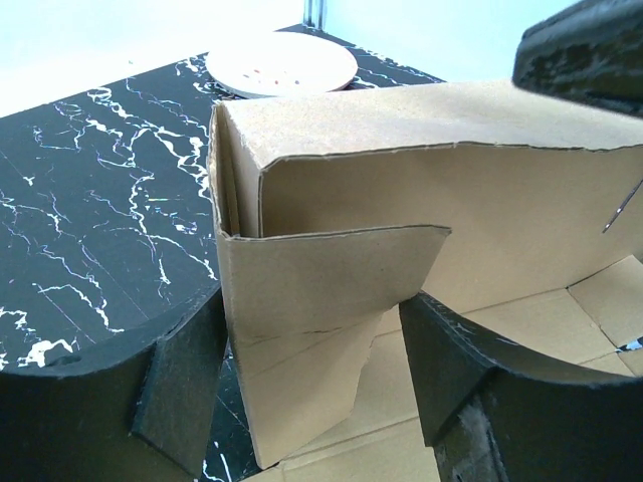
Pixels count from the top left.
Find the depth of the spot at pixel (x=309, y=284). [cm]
10.8 cm.

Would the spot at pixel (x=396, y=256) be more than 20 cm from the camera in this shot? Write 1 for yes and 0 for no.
0

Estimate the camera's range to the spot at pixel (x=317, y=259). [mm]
100 mm or so.

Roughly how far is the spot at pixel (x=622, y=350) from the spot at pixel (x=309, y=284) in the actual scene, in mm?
Estimated: 288 mm.

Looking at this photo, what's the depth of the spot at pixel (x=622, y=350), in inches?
11.1 in or so.

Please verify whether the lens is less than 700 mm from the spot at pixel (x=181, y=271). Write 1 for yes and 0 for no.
1

